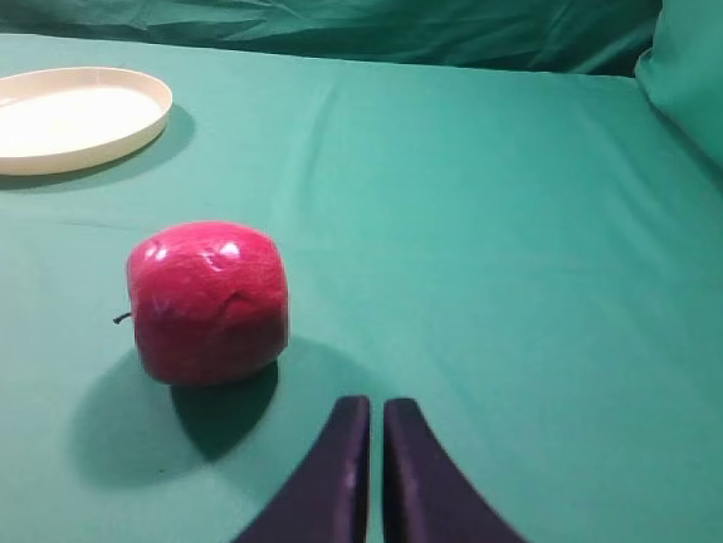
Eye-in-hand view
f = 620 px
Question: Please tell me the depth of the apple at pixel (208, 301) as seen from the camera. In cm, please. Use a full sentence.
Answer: The camera depth at the apple at pixel (208, 301) is 26.0 centimetres.

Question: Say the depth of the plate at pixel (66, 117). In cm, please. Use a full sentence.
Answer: The camera is separated from the plate at pixel (66, 117) by 53.8 centimetres.

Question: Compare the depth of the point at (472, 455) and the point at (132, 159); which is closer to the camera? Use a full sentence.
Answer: Between the point at (472, 455) and the point at (132, 159), the one that comes first in depth is the point at (472, 455).

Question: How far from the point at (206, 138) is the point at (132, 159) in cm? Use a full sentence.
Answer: Taking depth into account, the point at (132, 159) and the point at (206, 138) are 6.3 centimetres apart.

